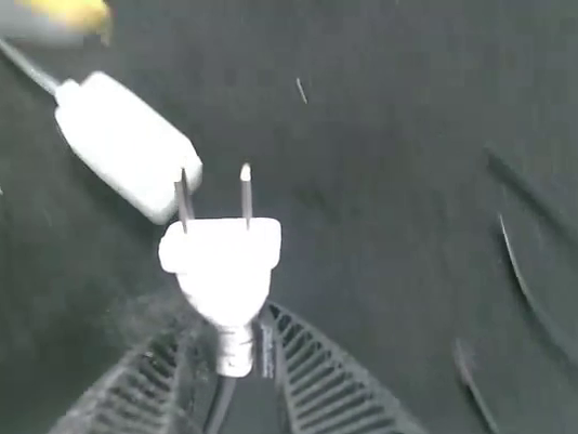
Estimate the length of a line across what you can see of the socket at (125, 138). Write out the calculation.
Physical span: about 3.4 cm
Opposite edges: (97, 173), (151, 109)
Span in pixels = sqrt((151 - 97)^2 + (173 - 109)^2) = 84 px
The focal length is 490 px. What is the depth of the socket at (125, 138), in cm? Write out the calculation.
Distance from the camera = focal length * physical span / span in pixels = 490 * 3.4 / 84 = 19.8 cm
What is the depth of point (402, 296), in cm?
23.2
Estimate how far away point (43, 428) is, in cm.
18.8
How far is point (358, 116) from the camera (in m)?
0.239
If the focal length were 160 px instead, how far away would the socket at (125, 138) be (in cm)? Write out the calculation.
Distance from the camera = focal length * physical span / span in pixels = 160 * 3.4 / 84 = 6.5 cm
